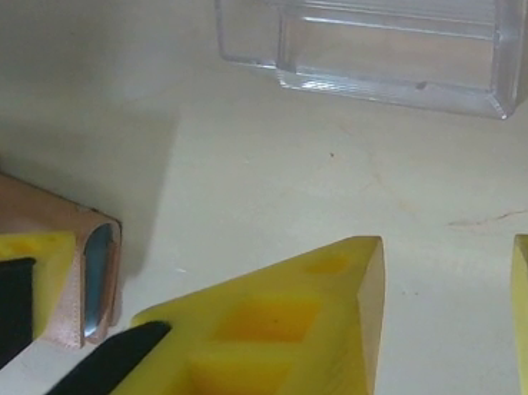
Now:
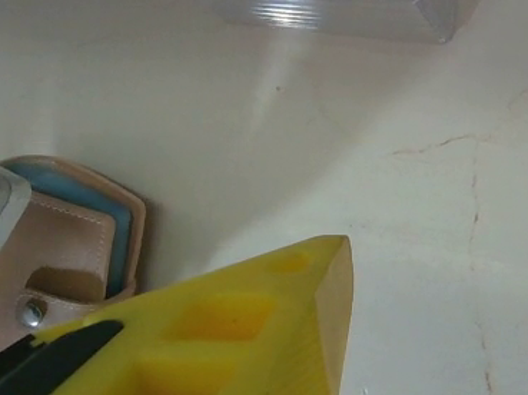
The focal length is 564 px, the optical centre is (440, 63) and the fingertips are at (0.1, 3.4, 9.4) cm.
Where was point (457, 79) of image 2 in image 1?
[517, 155]
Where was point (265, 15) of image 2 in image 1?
[323, 85]
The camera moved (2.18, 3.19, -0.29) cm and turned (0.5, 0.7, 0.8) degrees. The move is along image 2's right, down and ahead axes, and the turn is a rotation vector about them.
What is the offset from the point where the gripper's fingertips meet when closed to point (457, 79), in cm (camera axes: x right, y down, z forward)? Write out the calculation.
Match in image 1: (517, 155)
Lens distortion: small
With the camera's turn undone = (517, 155) rotated by (-0.5, -0.7, -0.8) degrees = (511, 159)
Disparity in y = 159 - 79 = 80 px
Pixels from centre = 159 - 63 = 96 px
Depth = (focal length × move down - pixels from centre × move ahead) / disparity = (564 × 3.19 - 96 × (-0.29)) / 80 = (1799.16 - (-27.84)) / 80 = 1827 / 80 = 22.8 cm
Right of the camera = (x - centre x) × depth / focal length = (457 - 440) × 22.8 / 564 = 0.7 cm
Down from the camera = (y - centre y) × depth / focal length = (79 - 63) × 22.8 / 564 = 0.6 cm
Offset = (right, down, depth) - fingertips = (0.7, 0.6, 22.8) - (0.1, 3.4, 9.4) = (0.6, -2.8, 13.4) cm
Between the fingers? no
